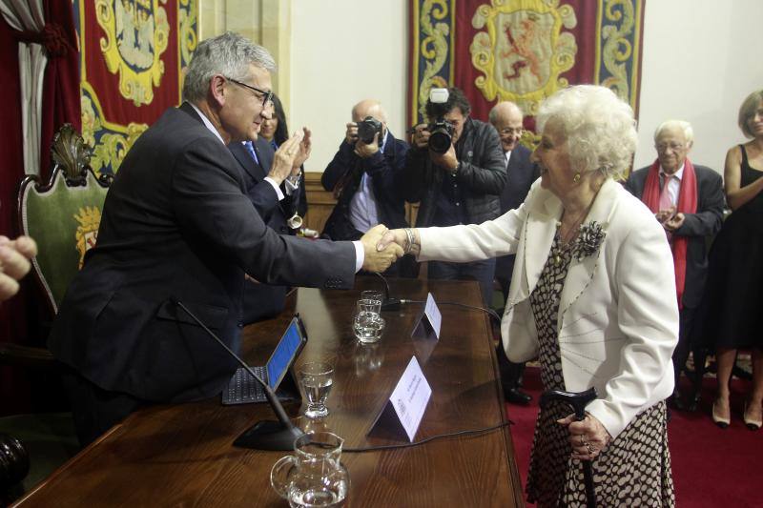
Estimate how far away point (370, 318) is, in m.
1.825
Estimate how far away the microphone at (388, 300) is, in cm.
217.6
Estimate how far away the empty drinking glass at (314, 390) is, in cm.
130.1
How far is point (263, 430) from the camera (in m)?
1.146
